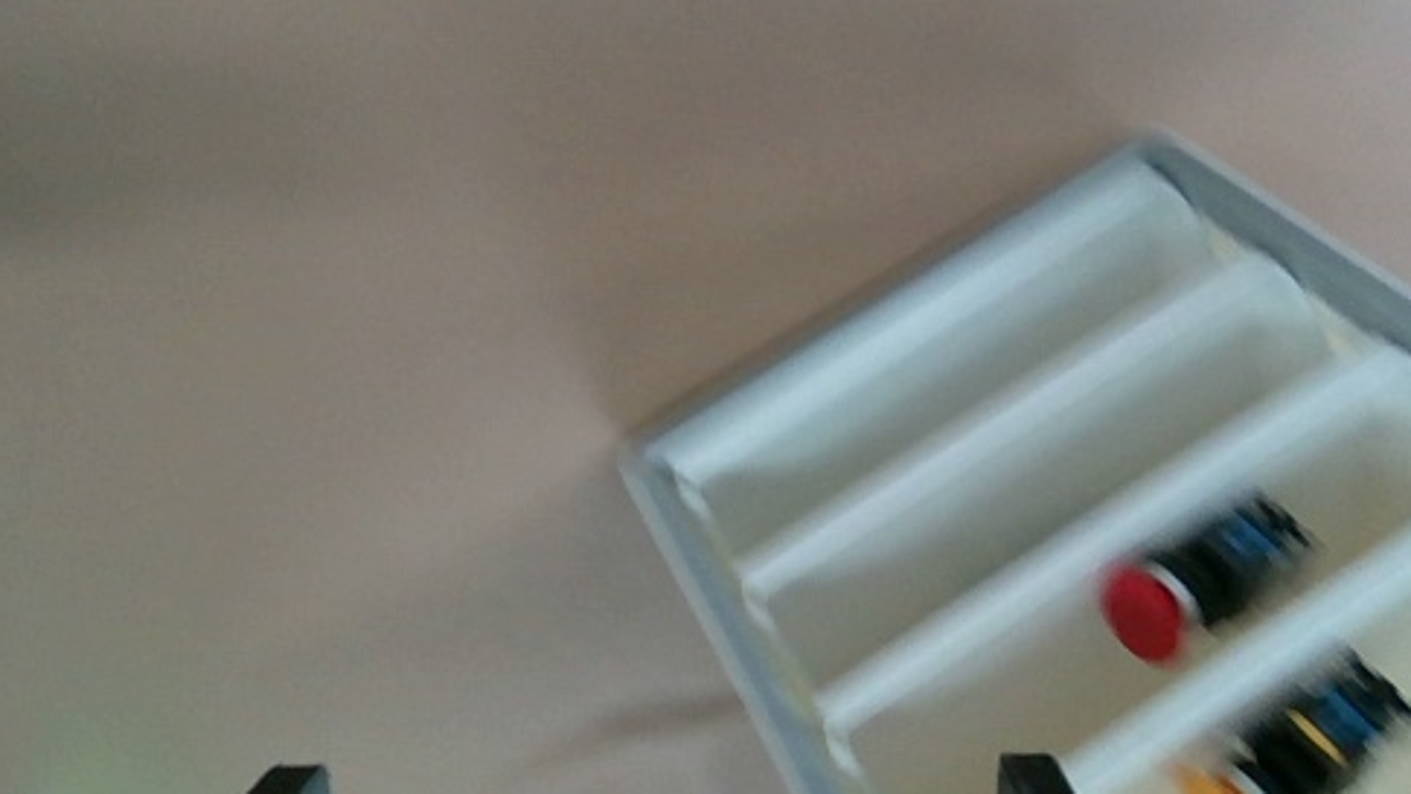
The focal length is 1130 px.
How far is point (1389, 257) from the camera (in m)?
0.659
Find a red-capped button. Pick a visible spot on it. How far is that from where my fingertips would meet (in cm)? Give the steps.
Where the fingertips would meet: pixel (671, 784), depth ≈ 16.4 cm
Red-capped button: pixel (1144, 609), depth ≈ 41.0 cm
Forward = object depth - fingertip depth = 41.0 - 16.4 = 24.6 cm
Right of the fingertips ≈ 15.7 cm
Down from the fingertips ≈ 2.9 cm
Straight-line distance = √(forward² + right² + down²) = √(24.6² + 15.7² + 2.9²) = 29.3 cm
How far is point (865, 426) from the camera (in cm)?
49.3
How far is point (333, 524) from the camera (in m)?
0.455
